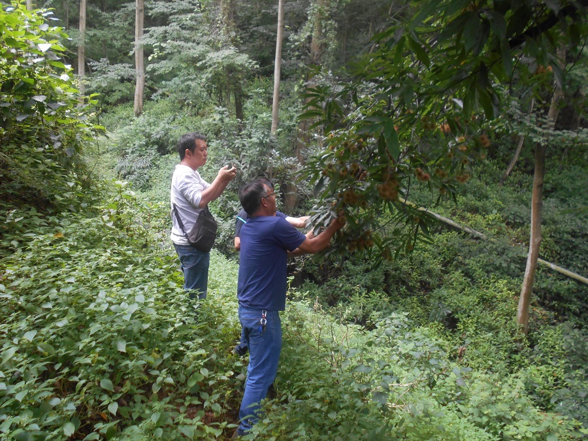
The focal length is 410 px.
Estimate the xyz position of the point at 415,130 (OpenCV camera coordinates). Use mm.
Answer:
(731, -537, 2445)

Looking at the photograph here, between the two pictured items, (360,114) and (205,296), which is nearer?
(360,114)

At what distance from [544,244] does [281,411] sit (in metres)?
8.26

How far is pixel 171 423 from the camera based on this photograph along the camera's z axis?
7.50 feet

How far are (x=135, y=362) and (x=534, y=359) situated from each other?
19.1 ft

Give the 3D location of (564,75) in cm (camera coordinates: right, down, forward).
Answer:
(115, -62, 174)

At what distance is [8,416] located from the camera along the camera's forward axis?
201 centimetres

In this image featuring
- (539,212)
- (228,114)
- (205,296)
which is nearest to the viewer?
(205,296)

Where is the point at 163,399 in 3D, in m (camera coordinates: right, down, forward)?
(-0.78, 1.07, 2.43)

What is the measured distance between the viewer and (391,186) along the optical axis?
2055mm

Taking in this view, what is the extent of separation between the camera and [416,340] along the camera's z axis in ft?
14.8

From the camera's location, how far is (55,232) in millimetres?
3885

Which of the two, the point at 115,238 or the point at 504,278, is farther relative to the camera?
the point at 504,278

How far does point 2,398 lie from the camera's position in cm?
207

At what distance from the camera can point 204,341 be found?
3227mm

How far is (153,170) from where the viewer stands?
1137 cm

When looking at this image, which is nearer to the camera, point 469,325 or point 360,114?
point 360,114

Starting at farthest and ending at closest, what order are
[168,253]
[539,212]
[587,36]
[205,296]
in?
[539,212]
[168,253]
[205,296]
[587,36]

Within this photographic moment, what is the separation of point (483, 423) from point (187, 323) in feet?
8.28

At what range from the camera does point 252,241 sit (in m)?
2.77

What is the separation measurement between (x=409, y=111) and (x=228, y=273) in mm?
4370

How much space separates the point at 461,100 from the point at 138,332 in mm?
2532

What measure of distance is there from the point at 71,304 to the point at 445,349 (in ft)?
15.3
